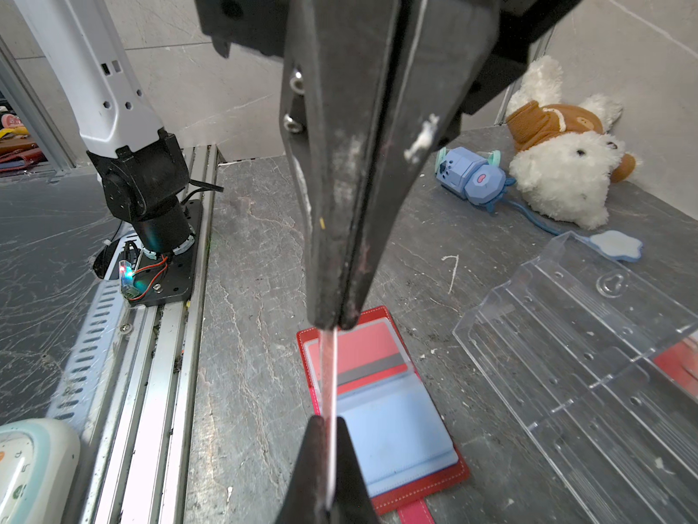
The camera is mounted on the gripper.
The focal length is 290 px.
What's the distance from my viewpoint to the point at (247, 227)?
A. 17 inches B. 27 inches C. 11 inches
Answer: A
I'd like to know the distance between the point at (133, 200) and the point at (670, 245).
A. 62 inches B. 27 inches C. 41 inches D. 18 inches
Answer: B
Of the two, the point at (80, 301) and the point at (631, 129), which is closest to the camera?
A. the point at (80, 301) B. the point at (631, 129)
Answer: A
Find the depth of the point at (402, 265).
A. 15 inches B. 10 inches C. 6 inches
Answer: A
is the point at (670, 245) behind the point at (353, 97) depth-wise
A. Yes B. No
Answer: A
